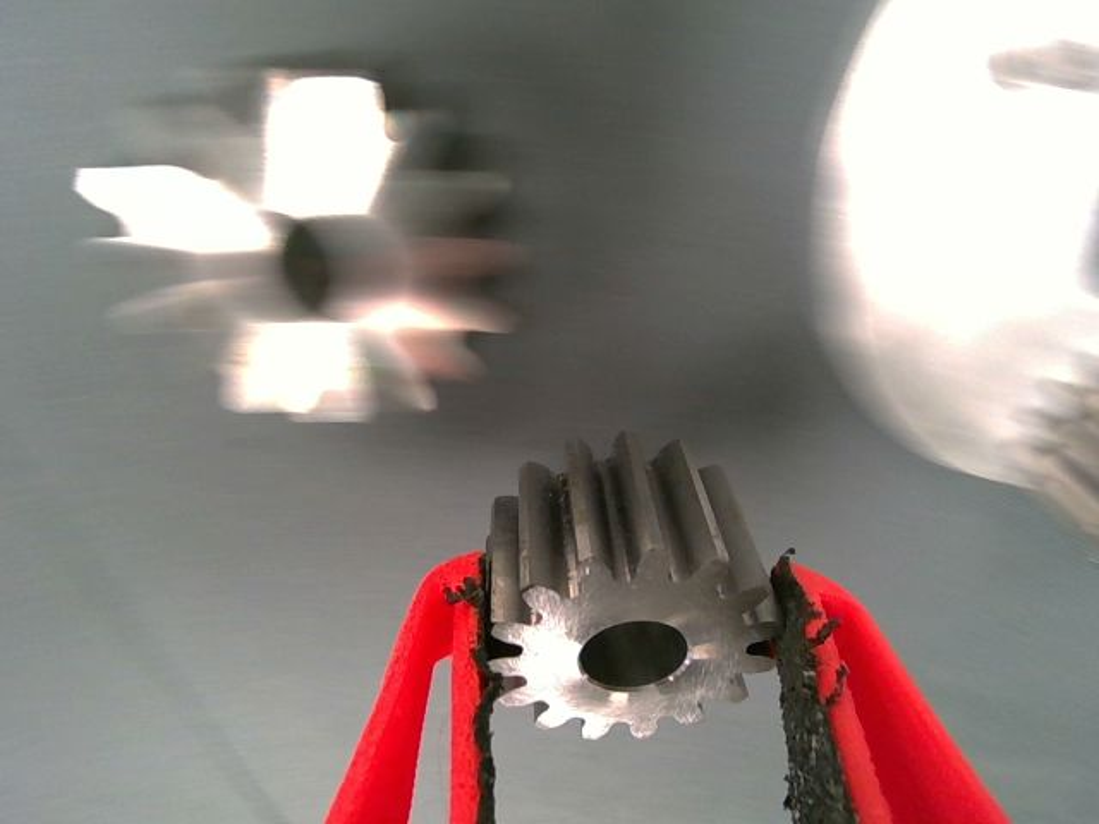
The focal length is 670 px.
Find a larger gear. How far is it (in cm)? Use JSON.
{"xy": [636, 601], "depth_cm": 8.4}
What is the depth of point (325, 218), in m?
0.092
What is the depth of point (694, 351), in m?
0.140
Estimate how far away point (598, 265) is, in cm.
12.8
